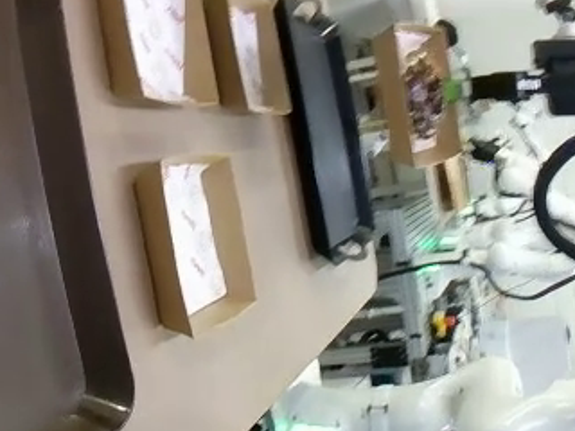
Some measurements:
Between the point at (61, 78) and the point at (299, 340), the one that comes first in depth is the point at (61, 78).
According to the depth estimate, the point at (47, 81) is 39.7 cm from the camera.
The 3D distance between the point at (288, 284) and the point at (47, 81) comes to 44.9 cm.
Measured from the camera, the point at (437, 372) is 263.2 cm away.
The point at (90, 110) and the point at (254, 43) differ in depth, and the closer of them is the point at (90, 110).
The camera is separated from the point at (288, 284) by 78.1 cm.
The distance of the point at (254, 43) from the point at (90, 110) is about 35.2 cm.
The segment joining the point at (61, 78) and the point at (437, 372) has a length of 247.9 cm.
